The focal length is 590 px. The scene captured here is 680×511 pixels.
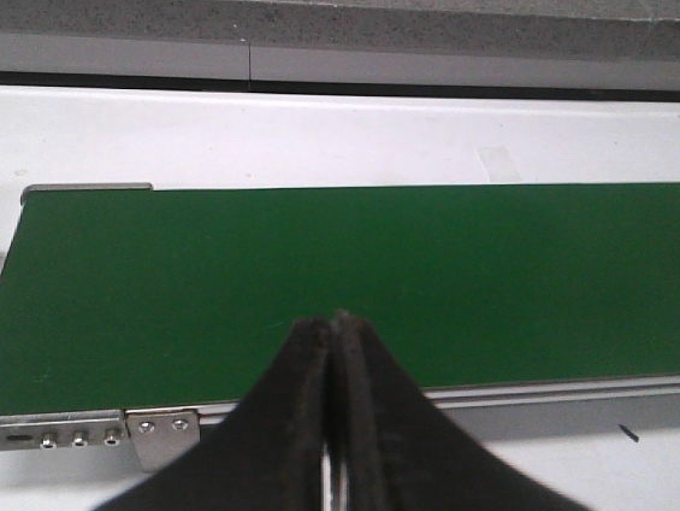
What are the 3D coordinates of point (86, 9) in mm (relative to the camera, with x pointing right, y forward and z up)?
(-214, 486, 207)

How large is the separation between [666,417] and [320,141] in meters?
0.34

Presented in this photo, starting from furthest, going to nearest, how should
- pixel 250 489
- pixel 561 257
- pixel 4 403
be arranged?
pixel 561 257, pixel 4 403, pixel 250 489

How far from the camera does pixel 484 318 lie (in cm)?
34.3

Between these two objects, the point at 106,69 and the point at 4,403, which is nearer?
the point at 4,403

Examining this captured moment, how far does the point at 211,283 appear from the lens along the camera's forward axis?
338 millimetres

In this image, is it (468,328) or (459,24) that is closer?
(468,328)

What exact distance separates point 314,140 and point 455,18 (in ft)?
0.54

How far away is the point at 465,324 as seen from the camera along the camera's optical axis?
0.34 metres

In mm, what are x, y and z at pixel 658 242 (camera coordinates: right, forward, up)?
(210, 397, 9)

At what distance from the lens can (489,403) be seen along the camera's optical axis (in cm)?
32.8

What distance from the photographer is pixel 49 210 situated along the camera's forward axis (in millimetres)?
359

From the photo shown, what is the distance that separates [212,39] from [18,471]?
371mm

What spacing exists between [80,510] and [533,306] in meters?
0.27

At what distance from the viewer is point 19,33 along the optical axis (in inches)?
19.76

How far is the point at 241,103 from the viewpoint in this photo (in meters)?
0.56

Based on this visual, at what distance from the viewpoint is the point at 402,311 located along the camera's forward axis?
1.115 ft

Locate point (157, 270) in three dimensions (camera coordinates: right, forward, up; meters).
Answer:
(-0.105, 0.340, -0.009)

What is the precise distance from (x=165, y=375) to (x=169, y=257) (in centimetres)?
7.6

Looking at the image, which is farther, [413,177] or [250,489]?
[413,177]

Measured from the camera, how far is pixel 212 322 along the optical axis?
32.2 centimetres

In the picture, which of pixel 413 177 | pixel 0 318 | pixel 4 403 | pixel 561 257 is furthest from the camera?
pixel 413 177
